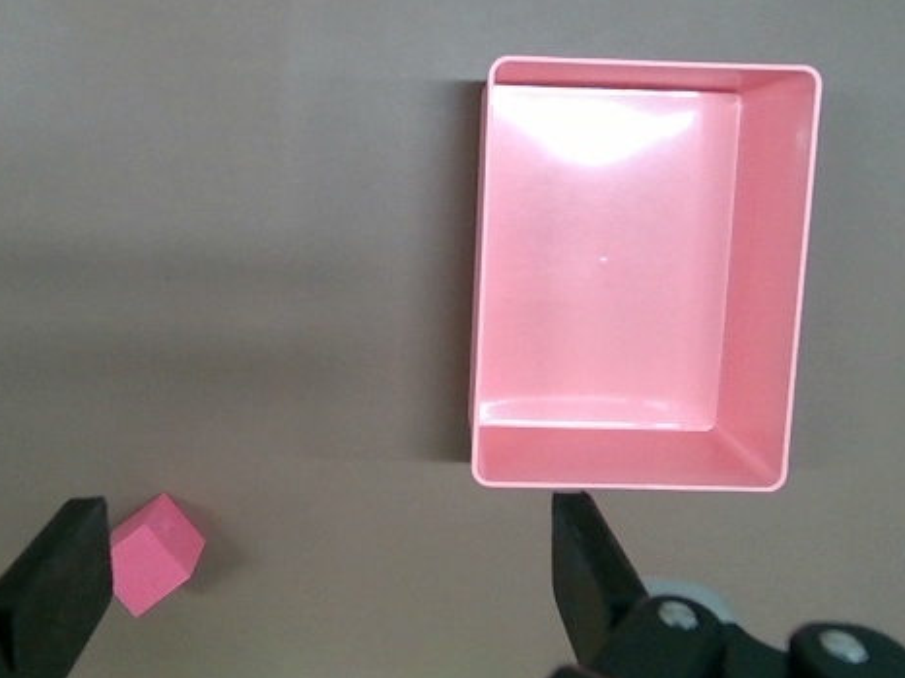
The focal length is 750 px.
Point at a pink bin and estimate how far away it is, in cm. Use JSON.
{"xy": [641, 228], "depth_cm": 65.0}
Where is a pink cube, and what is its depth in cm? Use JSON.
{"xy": [154, 544], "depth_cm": 60.8}
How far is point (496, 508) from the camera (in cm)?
67.6
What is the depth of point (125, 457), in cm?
67.0
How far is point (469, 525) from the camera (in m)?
0.678
